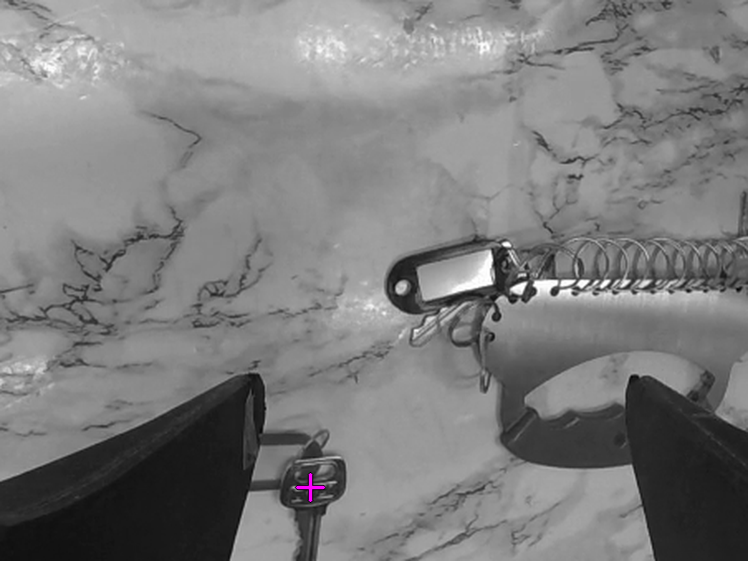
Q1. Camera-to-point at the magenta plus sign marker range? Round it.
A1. About 0.24 m

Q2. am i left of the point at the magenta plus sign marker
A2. No

